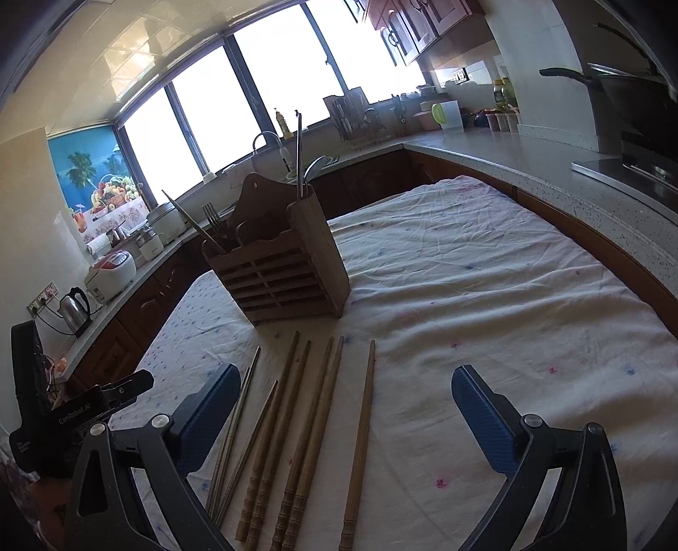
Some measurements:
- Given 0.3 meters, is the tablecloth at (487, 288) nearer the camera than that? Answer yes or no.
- yes
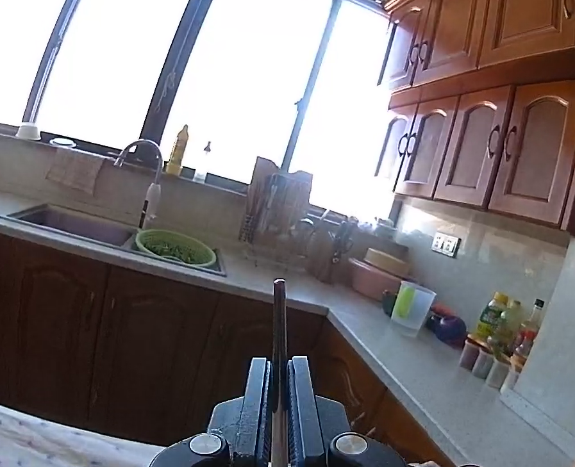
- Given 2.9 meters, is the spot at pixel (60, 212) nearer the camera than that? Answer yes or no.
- yes
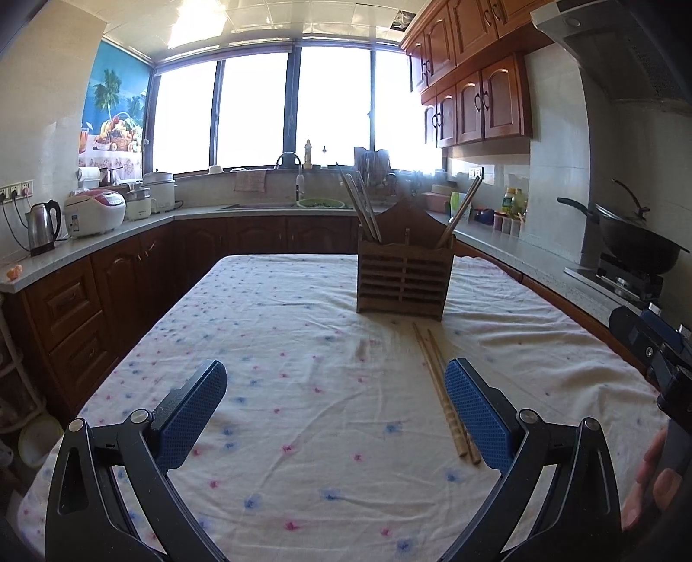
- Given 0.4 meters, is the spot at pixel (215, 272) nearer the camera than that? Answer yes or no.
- no
